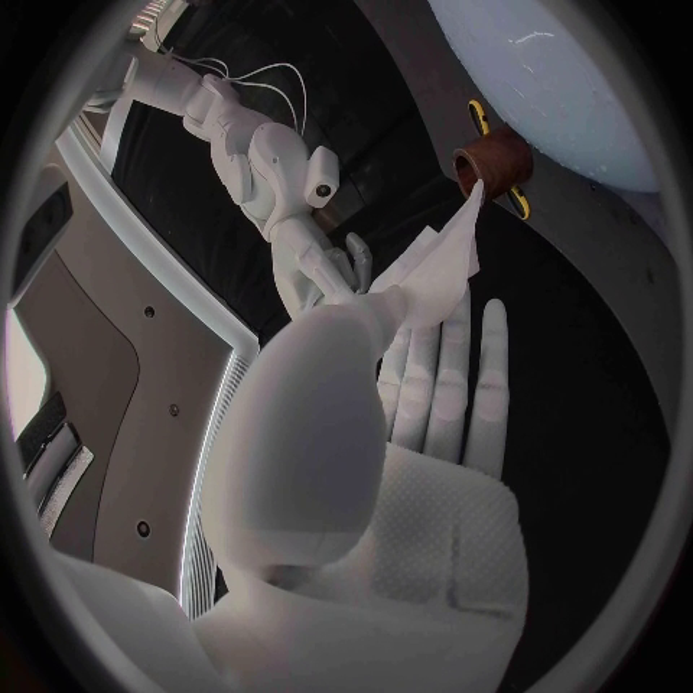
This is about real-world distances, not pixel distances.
**how far is it pixel (332, 145) to pixel (397, 153)**
33 cm

**Which is closest to the camera between pixel (195, 212) and pixel (221, 259)?**
I'd say pixel (195, 212).

**How much distance separates the camera from pixel (205, 365)?**
That's 111 cm.

**what depth is pixel (397, 153) at**
Roughly 79 cm.

**How far is pixel (497, 262) away from pixel (195, 212)?**
My estimate is 153 cm.

**Of pixel (497, 262) and pixel (332, 145), which sits deeper in the scene?**
The more distant is pixel (332, 145).

